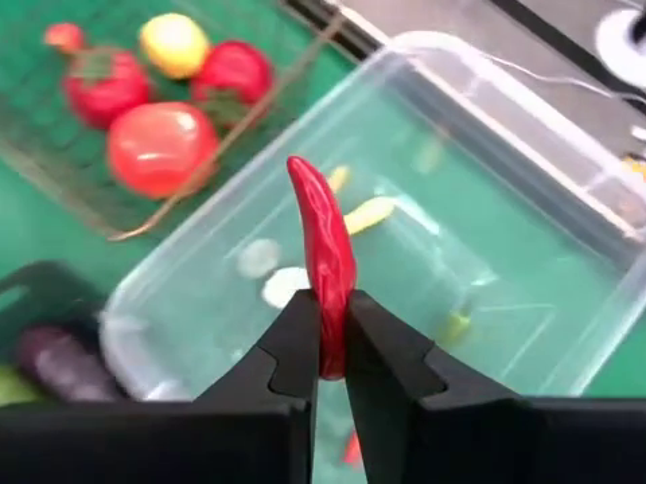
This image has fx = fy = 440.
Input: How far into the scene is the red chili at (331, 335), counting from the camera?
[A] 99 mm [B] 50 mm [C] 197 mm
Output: [A]
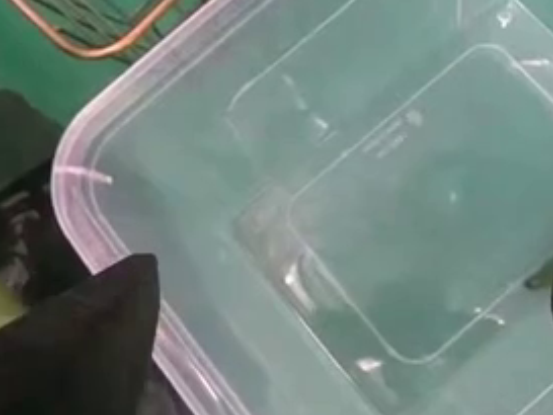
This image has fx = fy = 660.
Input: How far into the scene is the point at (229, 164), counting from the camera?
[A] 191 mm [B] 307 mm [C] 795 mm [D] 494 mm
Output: [B]
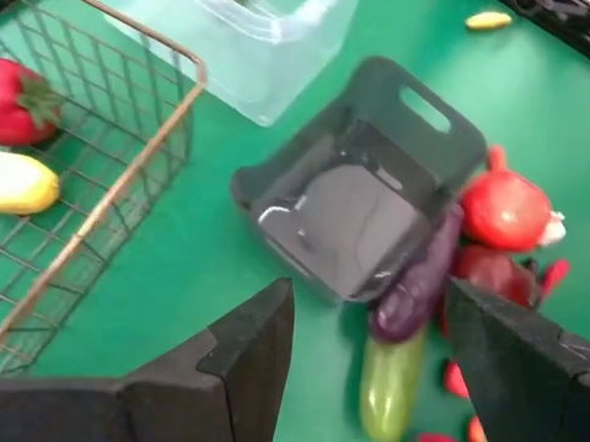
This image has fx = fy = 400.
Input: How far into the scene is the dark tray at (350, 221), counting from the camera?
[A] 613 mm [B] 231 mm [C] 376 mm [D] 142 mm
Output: [C]
